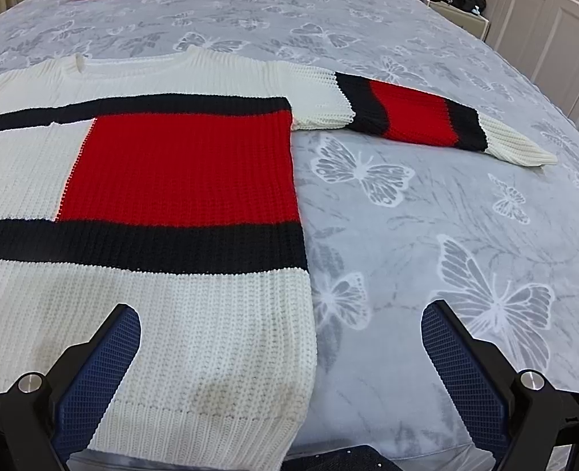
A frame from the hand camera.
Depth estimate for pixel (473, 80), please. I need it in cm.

64.8 cm or so.

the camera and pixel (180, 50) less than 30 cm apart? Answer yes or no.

no

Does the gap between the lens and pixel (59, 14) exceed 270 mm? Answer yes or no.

yes

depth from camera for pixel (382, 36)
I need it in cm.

Roughly 73.8 cm from the viewpoint.

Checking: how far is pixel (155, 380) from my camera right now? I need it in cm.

Close to 19.1 cm.

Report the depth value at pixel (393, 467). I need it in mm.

About 163 mm.

